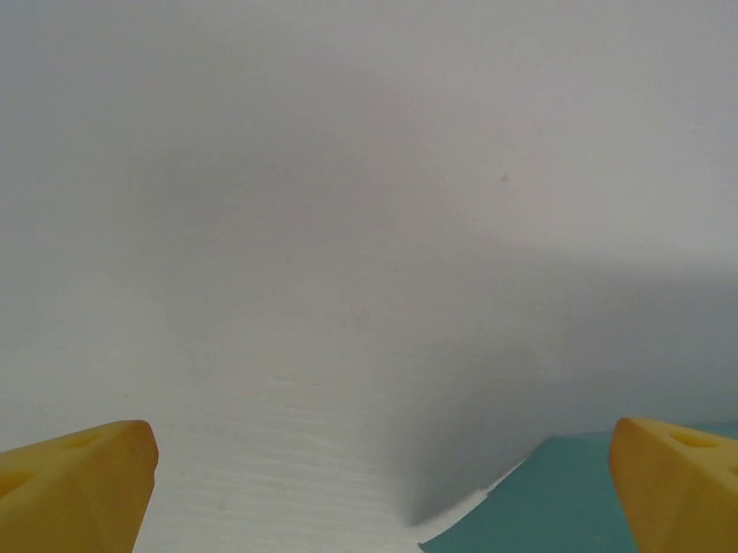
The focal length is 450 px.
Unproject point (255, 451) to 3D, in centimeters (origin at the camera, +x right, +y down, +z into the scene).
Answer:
(-4.1, 6.5, 16.9)

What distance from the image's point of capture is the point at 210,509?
0.16 m

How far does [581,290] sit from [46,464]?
8.85 inches

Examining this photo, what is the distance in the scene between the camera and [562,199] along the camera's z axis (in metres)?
0.23

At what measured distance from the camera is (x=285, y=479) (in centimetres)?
17.1

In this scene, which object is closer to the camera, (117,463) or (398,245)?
(117,463)

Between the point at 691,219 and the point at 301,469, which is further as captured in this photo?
the point at 691,219

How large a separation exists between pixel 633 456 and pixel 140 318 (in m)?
0.15

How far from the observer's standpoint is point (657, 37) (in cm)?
26.8

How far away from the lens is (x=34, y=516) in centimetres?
6.3

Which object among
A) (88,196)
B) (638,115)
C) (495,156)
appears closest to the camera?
(88,196)

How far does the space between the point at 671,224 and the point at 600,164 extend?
5.8 centimetres

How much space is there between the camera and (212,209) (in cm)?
17.4

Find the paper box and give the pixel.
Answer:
[577,499]

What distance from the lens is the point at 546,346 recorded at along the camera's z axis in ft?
0.71

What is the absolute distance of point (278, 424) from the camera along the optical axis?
0.567 ft

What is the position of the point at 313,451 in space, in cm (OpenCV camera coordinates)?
(-2.0, 6.8, 17.6)

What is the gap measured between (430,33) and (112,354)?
0.20 meters
